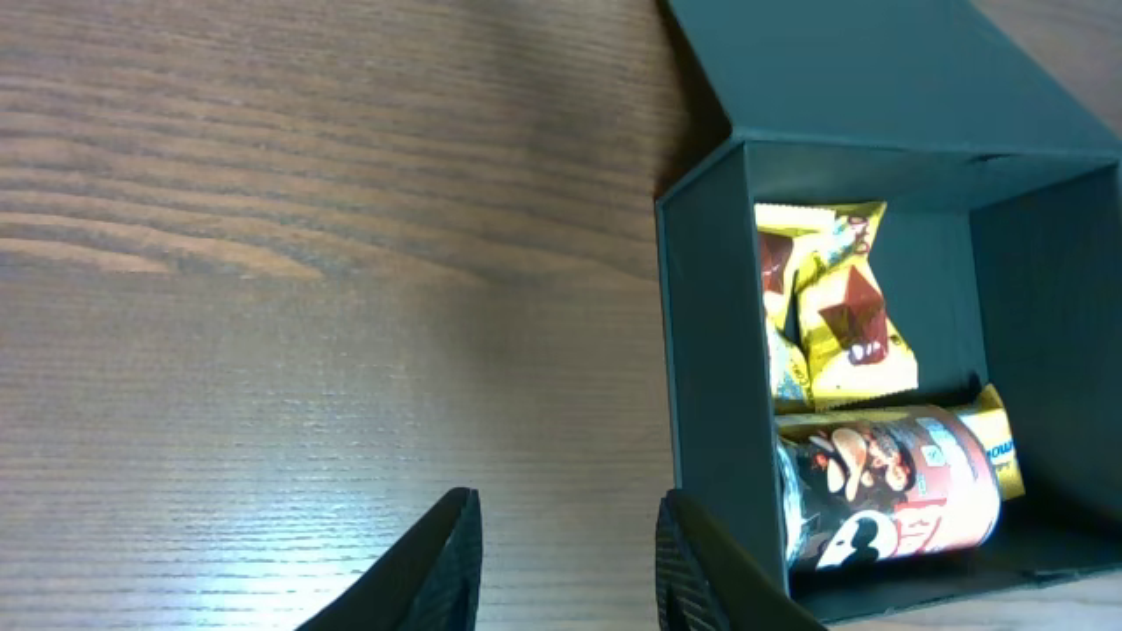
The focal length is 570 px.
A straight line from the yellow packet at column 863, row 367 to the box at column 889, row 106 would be 11.6 cm long.
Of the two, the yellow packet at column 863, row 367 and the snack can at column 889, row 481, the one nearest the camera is the snack can.
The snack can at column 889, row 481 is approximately 6.0 cm in width.
